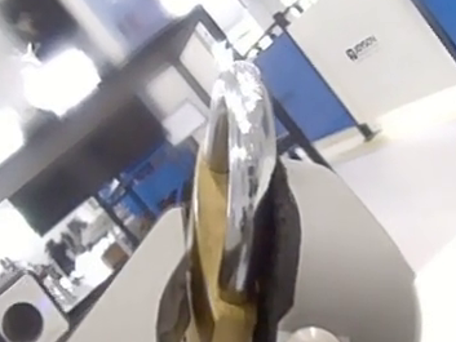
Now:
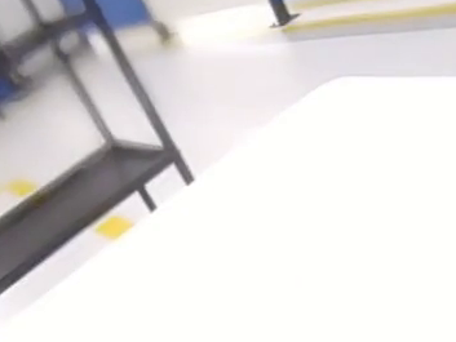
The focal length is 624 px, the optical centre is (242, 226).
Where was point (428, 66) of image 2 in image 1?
out of view
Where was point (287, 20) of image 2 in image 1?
out of view
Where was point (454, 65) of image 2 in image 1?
out of view
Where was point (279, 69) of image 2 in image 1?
out of view
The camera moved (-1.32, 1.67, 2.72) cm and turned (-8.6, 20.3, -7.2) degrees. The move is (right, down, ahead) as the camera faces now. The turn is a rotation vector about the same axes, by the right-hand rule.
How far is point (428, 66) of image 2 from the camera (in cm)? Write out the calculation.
Same point in image 1: out of view, so can't triangulate
Depth ≈ 218.5 cm
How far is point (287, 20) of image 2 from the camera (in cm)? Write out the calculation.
Same point in image 1: out of view, so can't triangulate
Depth ≈ 351.0 cm
